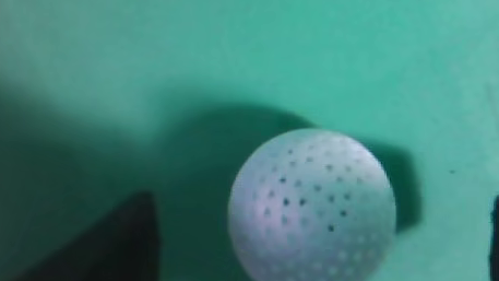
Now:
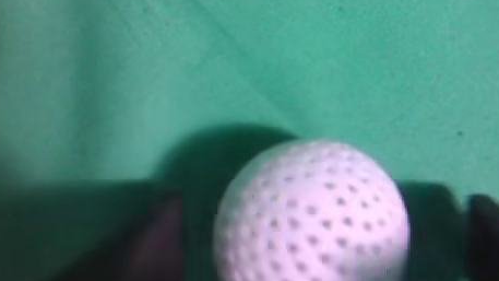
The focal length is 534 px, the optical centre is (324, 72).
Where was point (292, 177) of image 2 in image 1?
moved
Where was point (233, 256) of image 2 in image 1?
moved
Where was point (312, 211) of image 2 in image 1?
moved
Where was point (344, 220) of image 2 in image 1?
moved
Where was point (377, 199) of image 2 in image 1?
moved
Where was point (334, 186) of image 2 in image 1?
moved
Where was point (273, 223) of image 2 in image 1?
moved
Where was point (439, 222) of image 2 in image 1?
on the gripper
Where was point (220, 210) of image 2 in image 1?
on the gripper
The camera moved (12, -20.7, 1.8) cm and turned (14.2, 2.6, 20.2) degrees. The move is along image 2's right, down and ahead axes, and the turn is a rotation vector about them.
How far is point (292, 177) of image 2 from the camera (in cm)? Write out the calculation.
Match in image 1: it moved, so can't triangulate
Depth by eye ≈ 10.7 cm
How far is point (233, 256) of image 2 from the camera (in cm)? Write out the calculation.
Match in image 1: it moved, so can't triangulate
Depth by eye ≈ 10.5 cm
